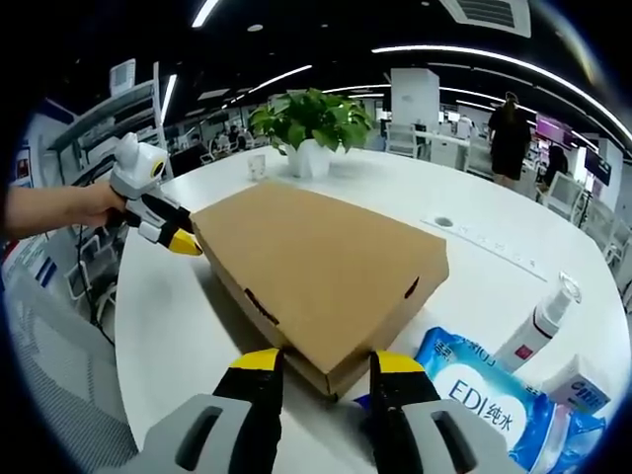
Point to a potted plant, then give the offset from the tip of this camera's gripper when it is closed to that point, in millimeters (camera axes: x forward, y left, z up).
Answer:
(308, 123), offset (379, 60, 421)

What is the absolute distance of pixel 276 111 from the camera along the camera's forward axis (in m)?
0.437

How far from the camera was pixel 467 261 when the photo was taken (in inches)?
10.98

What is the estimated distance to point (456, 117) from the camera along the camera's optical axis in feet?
12.549

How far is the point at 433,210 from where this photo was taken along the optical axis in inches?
16.50

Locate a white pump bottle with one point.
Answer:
(538, 326)

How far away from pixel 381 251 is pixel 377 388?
0.102 meters

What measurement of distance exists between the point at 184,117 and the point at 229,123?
1499 millimetres

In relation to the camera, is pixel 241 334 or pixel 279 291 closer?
pixel 279 291

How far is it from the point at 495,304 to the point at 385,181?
0.479 m

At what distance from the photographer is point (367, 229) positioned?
178 millimetres

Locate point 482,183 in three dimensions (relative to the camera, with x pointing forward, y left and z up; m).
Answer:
(0.625, -0.622, 0.280)

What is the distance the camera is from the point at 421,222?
37.8cm

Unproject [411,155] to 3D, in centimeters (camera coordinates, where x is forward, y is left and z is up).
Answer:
(272.2, -129.0, 148.2)

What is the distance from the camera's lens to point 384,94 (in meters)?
4.246

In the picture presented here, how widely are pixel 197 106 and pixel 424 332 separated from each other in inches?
277.07

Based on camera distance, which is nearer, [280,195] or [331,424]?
[331,424]

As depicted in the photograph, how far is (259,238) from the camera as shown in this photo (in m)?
0.181

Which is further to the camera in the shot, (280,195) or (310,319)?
(280,195)
